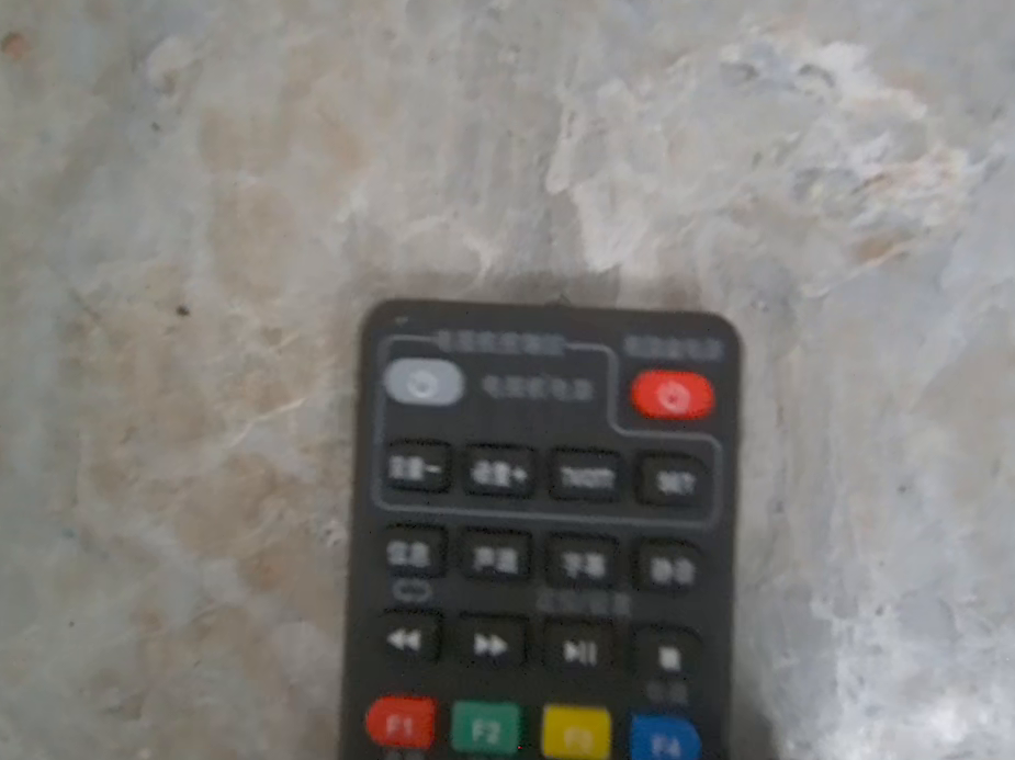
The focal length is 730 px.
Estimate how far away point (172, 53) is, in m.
0.097
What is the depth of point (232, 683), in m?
0.099
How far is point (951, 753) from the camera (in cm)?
9.4
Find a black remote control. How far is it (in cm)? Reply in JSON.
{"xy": [543, 515], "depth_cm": 8.4}
